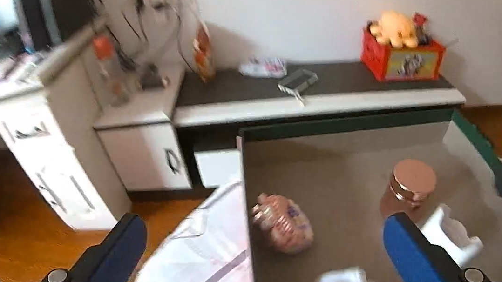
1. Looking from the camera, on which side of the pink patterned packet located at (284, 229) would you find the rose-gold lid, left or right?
right
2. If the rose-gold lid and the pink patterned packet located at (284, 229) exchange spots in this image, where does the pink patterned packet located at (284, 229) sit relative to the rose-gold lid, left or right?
right
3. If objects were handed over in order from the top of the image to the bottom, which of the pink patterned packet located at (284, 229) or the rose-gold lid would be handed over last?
the pink patterned packet
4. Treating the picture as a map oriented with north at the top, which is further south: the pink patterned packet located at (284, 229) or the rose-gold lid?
the pink patterned packet
